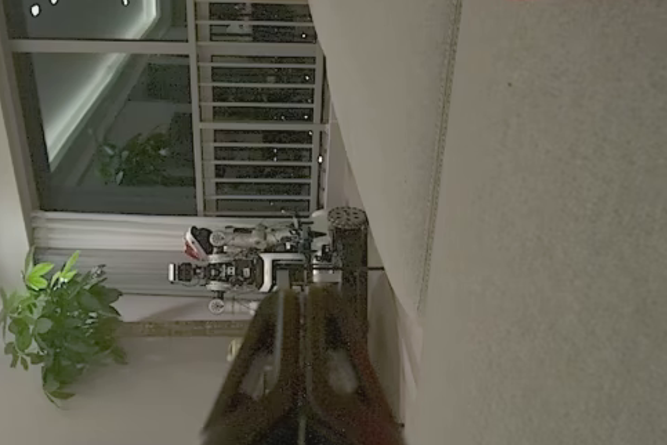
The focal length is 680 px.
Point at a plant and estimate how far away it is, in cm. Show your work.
Position in the image: (61, 310)
Opposite edges: (9, 358), (115, 290)
Size in the image = sqrt((115 - 9)^2 + (358 - 290)^2) = 126 px
Actual size ≈ 72.9 cm
Distance = focal length * actual size / size in the image = 680 * 72.9 / 126 = 393.4 cm
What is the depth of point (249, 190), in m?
4.451
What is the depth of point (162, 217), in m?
4.459
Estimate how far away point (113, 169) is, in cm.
447.3
